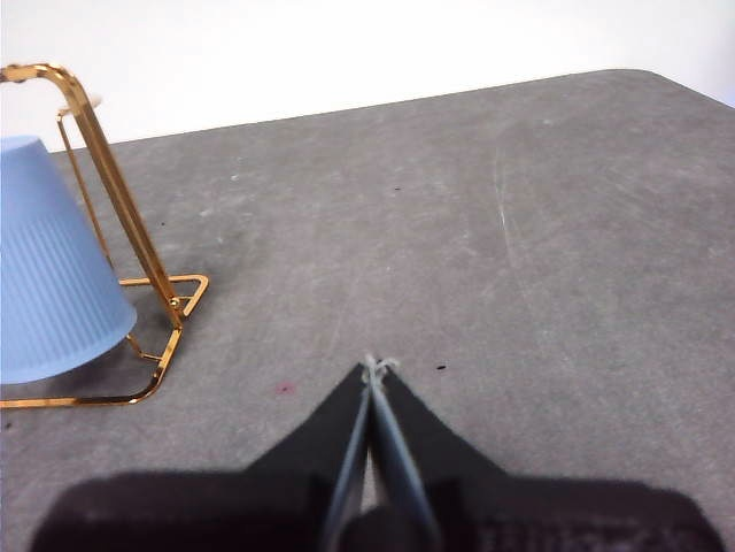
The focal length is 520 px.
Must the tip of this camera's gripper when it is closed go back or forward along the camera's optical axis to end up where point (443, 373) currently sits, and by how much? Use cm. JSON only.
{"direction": "forward", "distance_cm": 15.6}

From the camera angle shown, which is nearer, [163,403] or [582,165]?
[163,403]

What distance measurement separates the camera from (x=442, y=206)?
0.454 meters

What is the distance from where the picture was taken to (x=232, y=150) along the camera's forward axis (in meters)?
0.642

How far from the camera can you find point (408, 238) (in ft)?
1.364

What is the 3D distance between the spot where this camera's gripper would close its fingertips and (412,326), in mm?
194

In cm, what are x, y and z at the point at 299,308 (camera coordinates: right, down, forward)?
(-5.3, 2.4, 35.6)

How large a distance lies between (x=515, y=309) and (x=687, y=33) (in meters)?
0.617

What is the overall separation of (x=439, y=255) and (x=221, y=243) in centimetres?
19.0

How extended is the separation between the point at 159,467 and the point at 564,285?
0.860ft

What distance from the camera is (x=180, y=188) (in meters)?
0.560

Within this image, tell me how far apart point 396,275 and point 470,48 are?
46.1 cm

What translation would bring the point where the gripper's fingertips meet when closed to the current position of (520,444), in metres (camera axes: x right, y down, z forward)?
(0.069, 0.055, 0.113)

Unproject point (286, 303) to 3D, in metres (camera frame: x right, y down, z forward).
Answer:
(-0.063, 0.020, 0.362)

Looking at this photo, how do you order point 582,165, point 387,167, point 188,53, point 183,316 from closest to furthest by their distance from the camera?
point 183,316, point 582,165, point 387,167, point 188,53

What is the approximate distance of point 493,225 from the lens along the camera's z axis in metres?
0.417

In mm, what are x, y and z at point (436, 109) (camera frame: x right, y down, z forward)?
(79, -216, 681)

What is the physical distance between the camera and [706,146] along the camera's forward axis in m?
0.490

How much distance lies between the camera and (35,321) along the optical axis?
0.820ft

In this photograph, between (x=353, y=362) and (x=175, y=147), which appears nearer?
(x=353, y=362)

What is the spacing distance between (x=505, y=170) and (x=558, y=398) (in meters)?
0.287

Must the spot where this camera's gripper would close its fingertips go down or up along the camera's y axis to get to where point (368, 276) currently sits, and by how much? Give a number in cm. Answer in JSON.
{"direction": "up", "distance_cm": 2.4}

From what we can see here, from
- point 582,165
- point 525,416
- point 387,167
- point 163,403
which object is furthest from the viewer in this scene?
point 387,167

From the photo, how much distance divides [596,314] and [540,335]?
4.0 centimetres

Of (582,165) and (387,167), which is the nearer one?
(582,165)

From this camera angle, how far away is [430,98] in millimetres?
730

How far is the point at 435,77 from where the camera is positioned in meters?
0.721
